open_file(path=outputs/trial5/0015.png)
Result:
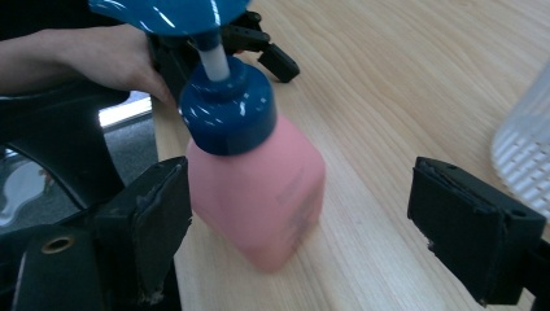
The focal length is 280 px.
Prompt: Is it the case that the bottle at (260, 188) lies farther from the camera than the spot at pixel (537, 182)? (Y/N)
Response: N

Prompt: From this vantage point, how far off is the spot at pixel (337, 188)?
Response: ~22.4 cm

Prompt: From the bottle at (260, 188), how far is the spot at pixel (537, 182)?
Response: ~17.9 cm

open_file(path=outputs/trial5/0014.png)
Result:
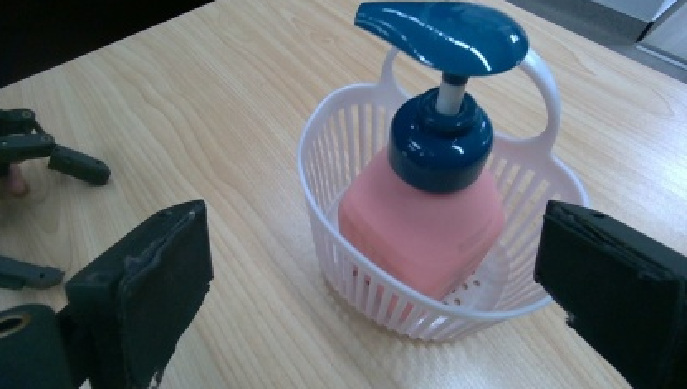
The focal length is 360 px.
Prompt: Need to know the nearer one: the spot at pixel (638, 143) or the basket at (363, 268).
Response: The basket at (363, 268)

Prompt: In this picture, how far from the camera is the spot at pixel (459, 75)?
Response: ~10.6 cm

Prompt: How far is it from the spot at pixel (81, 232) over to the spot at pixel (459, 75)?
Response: ~29.1 cm

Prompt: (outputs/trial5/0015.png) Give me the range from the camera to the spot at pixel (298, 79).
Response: ~30.2 cm

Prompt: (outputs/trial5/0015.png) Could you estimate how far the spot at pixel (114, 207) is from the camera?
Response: ~6.4 cm

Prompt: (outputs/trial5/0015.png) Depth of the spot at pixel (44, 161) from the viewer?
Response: ~35.7 cm

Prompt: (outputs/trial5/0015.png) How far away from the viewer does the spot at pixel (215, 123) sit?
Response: ~10.1 cm

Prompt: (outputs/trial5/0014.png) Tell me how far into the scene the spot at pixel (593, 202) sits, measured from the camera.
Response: ~26.1 cm

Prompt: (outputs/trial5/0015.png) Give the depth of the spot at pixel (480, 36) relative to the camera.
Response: ~31.1 cm

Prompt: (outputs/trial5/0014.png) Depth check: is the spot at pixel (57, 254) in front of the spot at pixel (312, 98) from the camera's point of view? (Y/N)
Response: Y

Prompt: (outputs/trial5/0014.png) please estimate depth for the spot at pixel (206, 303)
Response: ~23.3 cm

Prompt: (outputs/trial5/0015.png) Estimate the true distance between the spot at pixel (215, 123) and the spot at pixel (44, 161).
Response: ~37.4 cm

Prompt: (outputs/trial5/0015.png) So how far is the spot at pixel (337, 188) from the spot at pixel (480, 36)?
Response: ~25.4 cm

